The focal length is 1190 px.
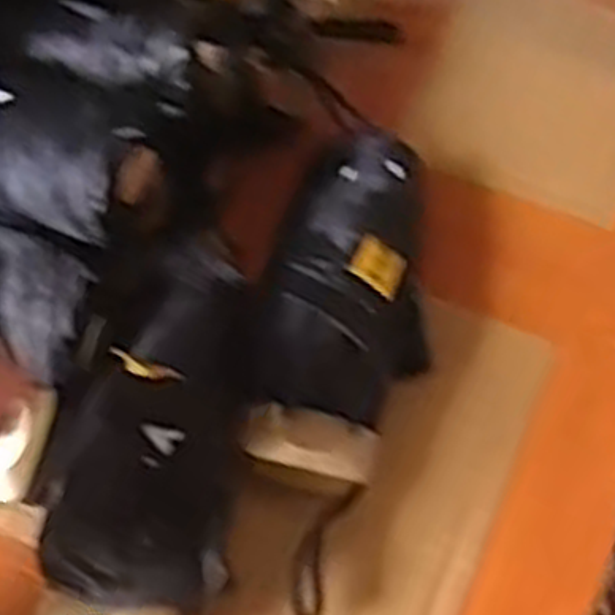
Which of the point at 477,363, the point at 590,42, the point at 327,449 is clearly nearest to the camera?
the point at 327,449

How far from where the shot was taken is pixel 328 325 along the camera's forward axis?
479 mm

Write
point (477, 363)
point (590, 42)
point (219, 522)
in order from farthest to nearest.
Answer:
point (590, 42), point (477, 363), point (219, 522)

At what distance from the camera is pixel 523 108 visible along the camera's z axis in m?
0.635

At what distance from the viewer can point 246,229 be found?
1.834 feet

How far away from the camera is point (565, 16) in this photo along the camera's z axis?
706 mm

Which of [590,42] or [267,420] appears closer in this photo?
[267,420]

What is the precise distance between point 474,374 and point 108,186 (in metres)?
0.183

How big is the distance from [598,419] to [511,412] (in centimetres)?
3.6

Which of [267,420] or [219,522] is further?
[267,420]

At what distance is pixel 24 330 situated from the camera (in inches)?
16.70

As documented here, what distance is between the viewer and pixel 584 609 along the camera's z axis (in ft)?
1.508

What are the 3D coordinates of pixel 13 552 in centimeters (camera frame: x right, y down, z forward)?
(-11.5, 9.5, 45.2)

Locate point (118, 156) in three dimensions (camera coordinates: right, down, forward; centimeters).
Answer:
(-6.7, -5.3, 42.4)

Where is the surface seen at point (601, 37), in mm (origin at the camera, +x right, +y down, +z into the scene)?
(154, -141, 691)

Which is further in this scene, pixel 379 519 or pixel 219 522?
pixel 379 519

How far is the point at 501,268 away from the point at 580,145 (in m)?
0.103

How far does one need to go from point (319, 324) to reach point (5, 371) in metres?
0.188

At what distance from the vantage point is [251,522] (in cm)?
46.0

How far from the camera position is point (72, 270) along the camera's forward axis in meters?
0.434

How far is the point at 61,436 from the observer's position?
443 mm

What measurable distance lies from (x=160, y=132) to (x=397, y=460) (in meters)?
0.163

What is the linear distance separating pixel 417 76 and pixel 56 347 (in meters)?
0.288
